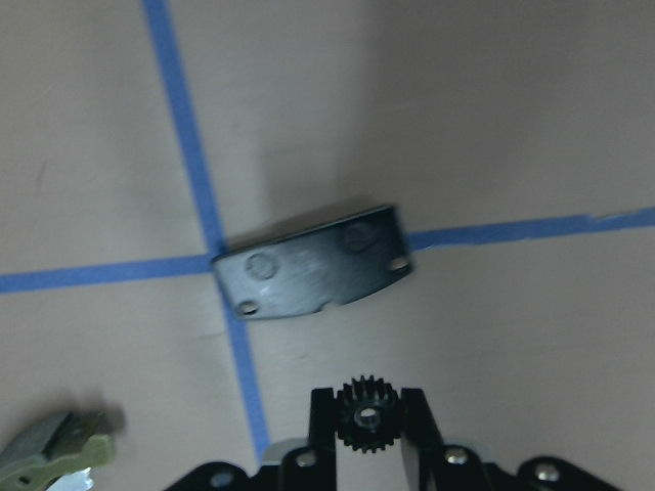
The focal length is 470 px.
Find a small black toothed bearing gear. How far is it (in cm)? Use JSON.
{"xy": [369, 404], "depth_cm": 14.4}
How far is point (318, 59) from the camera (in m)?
0.19
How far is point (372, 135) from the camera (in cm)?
20.4
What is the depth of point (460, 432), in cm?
26.5
